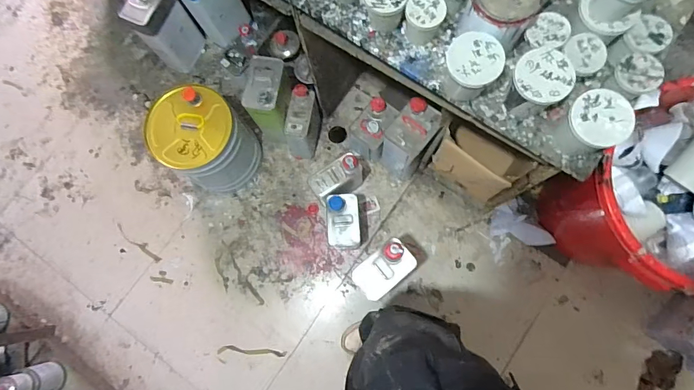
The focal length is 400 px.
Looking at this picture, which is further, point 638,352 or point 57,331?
point 57,331

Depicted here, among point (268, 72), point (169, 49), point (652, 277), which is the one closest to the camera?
point (652, 277)

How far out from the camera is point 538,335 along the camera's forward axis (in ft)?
4.097

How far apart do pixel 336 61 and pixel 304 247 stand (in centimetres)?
63.1

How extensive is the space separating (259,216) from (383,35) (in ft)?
2.730

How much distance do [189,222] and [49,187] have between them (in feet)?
1.676

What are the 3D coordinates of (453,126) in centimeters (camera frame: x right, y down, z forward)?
(34.7, -22.2, 128.7)

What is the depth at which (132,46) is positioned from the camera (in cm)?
146.9

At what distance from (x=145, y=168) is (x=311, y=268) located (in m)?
0.698

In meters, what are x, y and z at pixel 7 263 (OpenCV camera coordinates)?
(-1.203, 0.242, 1.403)

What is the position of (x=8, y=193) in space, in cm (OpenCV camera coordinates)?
(-120.9, -0.5, 141.4)

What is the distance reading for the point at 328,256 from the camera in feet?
4.421

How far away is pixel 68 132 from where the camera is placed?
140.5 centimetres

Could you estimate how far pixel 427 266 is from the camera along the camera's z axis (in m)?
1.316

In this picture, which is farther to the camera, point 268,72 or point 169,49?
point 169,49

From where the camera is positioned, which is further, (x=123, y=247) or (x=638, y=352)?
(x=123, y=247)

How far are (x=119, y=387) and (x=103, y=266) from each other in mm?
407

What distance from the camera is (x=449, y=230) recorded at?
1336 millimetres

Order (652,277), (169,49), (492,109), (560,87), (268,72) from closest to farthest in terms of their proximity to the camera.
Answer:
(560,87) → (492,109) → (652,277) → (268,72) → (169,49)

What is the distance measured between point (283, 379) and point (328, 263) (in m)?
0.399

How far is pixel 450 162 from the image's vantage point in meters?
1.057

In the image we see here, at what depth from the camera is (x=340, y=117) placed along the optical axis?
1.418 m

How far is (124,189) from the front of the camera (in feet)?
4.565
